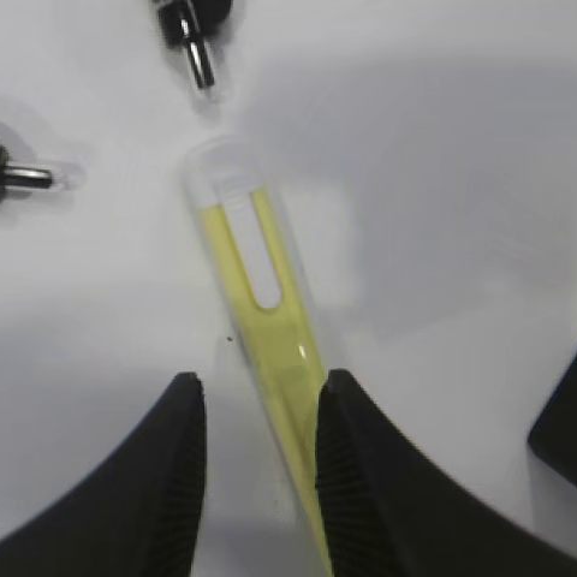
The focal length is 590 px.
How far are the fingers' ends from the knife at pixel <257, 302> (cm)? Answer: ~1.9 cm
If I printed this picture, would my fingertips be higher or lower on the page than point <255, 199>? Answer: lower
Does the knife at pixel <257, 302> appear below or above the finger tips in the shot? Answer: above
